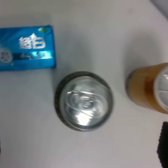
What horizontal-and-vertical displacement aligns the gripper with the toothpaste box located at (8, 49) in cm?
8.6 cm to the left, 1.4 cm up
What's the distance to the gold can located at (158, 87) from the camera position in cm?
23.4 cm
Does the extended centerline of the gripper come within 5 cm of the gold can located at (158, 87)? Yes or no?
no
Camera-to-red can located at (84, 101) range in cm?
21.5 cm
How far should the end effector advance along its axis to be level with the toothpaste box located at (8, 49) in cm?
16.7 cm
